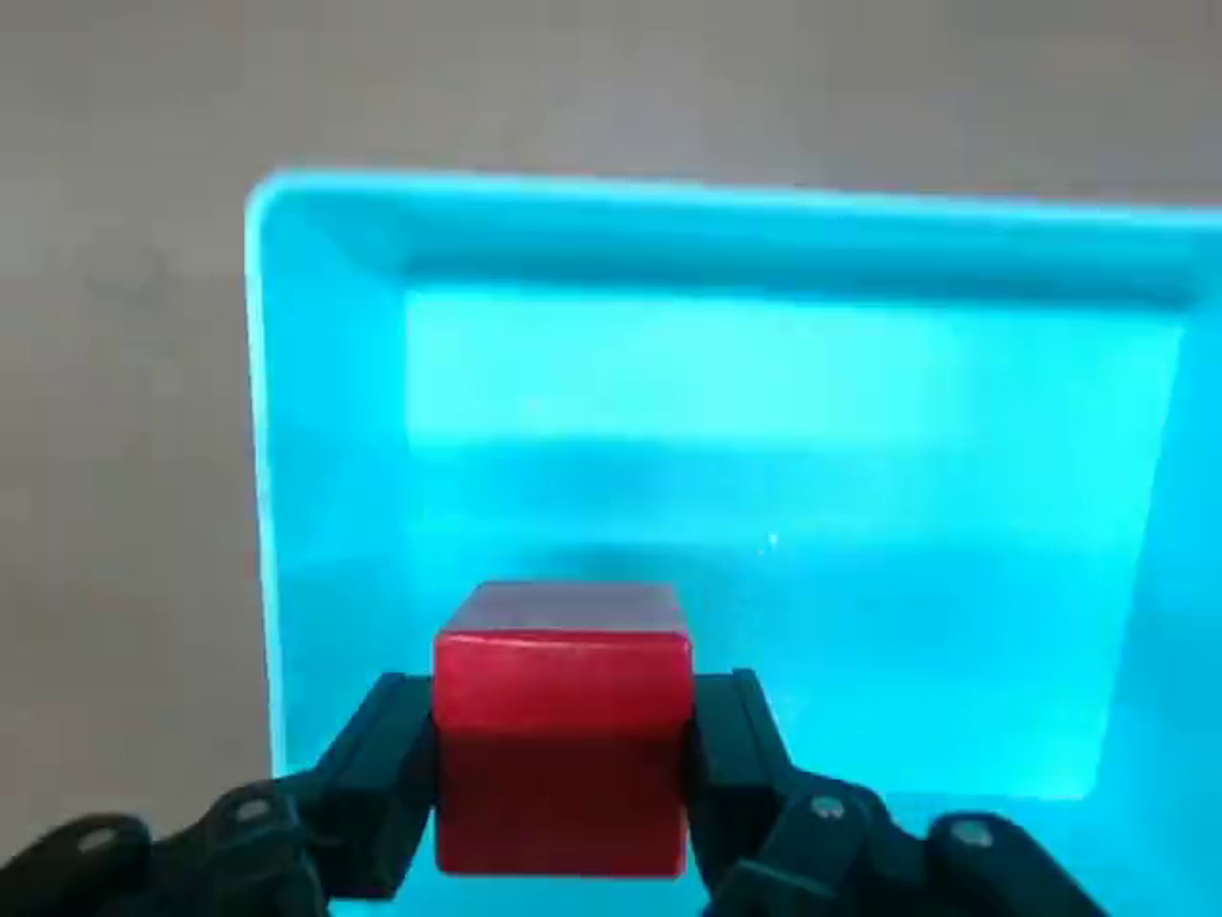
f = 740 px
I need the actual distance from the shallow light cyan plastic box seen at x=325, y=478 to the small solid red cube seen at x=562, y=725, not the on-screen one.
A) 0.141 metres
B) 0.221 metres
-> A
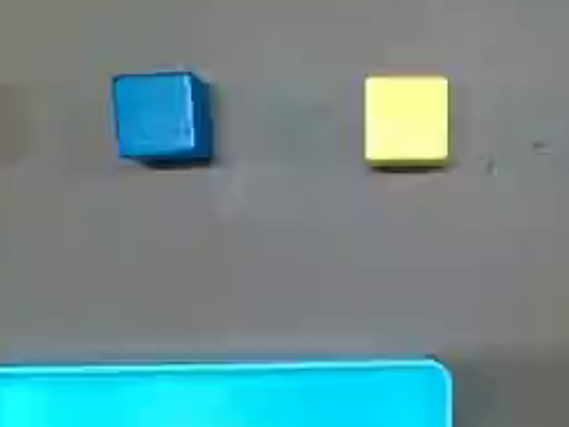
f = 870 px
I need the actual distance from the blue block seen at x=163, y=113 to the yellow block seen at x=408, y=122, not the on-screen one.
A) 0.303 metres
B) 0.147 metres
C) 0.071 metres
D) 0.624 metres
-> B
